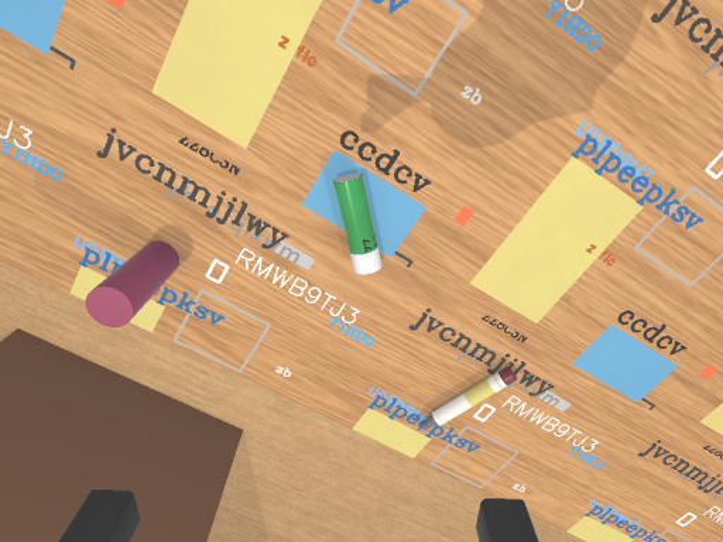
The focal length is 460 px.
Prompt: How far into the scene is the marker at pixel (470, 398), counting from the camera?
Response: It's about 39.0 centimeters away.

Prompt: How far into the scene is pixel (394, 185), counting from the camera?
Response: It's about 32.6 centimeters away.

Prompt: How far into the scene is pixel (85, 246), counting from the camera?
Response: It's about 34.6 centimeters away.

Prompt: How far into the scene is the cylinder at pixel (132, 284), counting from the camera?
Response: It's about 28.6 centimeters away.

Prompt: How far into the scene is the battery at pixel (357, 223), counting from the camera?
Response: It's about 31.6 centimeters away.

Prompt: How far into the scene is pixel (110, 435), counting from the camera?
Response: It's about 130.5 centimeters away.

